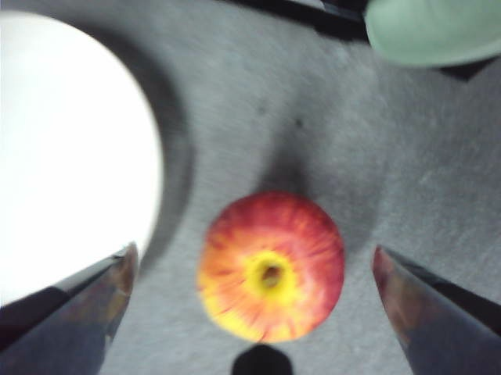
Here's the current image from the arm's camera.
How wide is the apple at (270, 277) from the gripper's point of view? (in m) The apple at (270, 277): about 0.064 m.
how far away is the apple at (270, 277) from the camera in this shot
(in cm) 15.4 cm from the camera.
